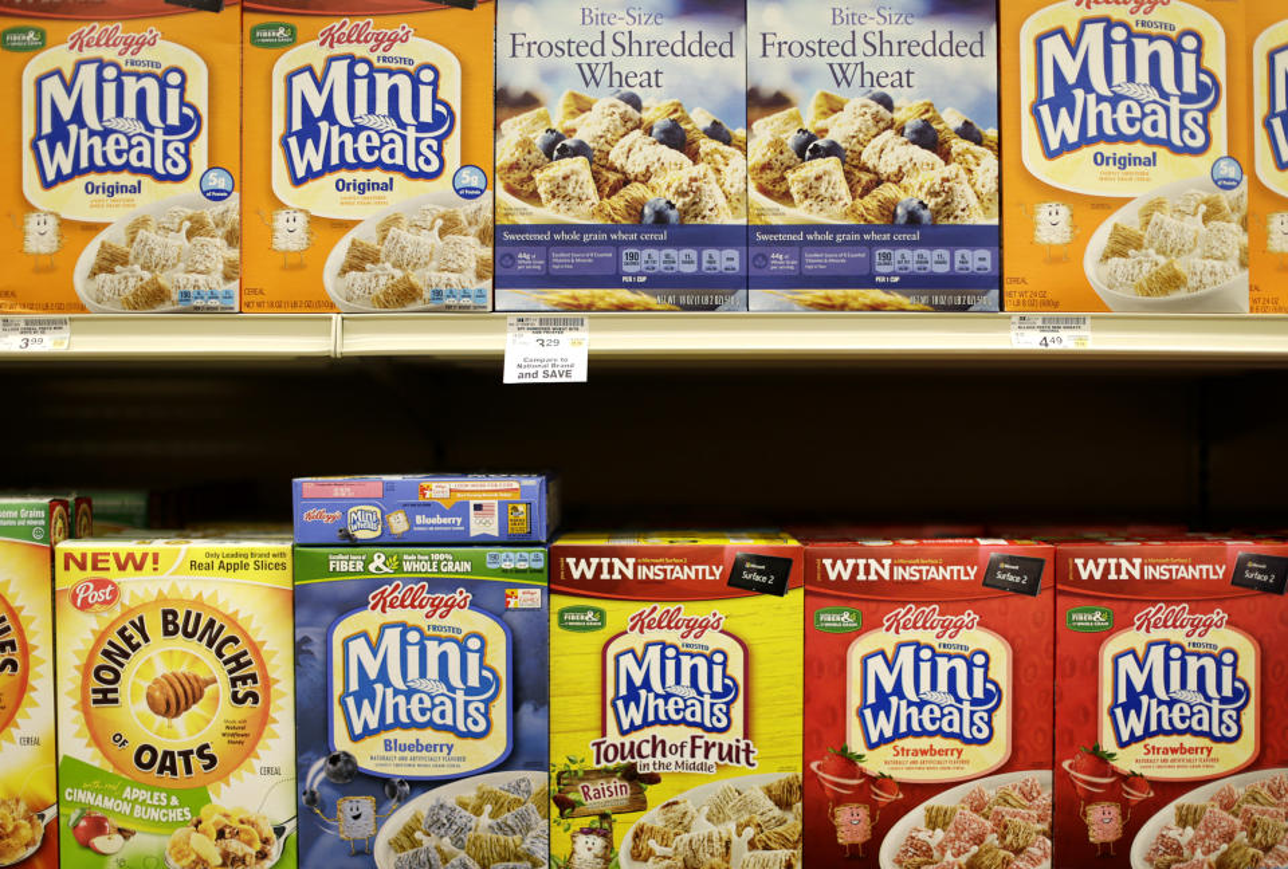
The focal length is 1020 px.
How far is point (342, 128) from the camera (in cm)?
79.3
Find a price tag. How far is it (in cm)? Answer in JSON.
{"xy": [548, 350], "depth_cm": 77.3}
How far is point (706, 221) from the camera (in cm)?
79.1
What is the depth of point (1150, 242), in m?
0.793
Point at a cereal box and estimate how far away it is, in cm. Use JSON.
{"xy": [421, 510], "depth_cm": 78.1}
